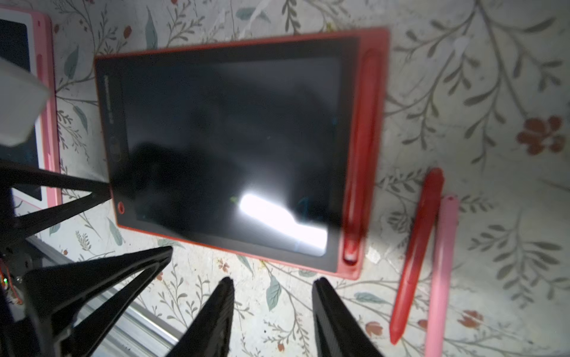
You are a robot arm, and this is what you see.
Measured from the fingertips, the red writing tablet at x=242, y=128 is 9 centimeters away.
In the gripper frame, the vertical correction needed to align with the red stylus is 2 centimeters up.
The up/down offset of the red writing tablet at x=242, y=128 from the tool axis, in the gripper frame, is 5 centimeters up.
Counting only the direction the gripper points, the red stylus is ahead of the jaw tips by 3 centimeters.
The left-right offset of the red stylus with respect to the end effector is 9 centimeters right.
